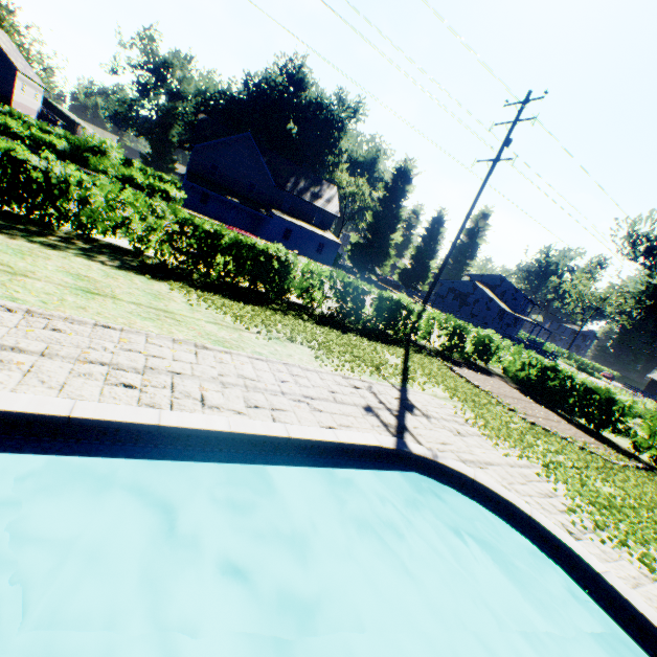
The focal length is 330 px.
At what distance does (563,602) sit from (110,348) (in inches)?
300

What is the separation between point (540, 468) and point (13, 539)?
913 centimetres

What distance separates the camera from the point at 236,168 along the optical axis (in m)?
42.2

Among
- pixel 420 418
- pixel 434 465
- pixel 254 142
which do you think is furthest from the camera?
pixel 254 142

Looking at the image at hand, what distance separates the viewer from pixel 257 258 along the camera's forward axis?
11.2 m

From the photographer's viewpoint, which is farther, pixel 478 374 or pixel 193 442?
pixel 478 374

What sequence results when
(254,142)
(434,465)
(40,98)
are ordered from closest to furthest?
(434,465) → (254,142) → (40,98)

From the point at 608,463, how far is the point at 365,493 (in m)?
8.83

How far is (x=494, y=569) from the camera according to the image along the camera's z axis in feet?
18.5

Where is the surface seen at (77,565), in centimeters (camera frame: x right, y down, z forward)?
(-311, 294, 414)

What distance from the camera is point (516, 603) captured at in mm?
5370

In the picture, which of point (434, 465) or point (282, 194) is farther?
point (282, 194)

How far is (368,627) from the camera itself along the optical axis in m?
5.76

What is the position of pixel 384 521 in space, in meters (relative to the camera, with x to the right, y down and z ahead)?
(1.02, 3.53, 6.13)

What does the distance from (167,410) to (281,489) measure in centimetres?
210

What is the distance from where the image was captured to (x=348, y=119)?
5719cm

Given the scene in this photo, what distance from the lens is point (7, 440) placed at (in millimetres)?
3288

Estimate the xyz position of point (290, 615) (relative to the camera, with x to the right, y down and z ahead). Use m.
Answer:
(-0.62, 4.67, 5.44)

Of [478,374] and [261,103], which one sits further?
[261,103]

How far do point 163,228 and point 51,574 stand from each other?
363 inches

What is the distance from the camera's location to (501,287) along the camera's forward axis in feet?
202

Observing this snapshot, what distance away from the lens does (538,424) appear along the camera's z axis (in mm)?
10820

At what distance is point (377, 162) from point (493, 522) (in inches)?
3323
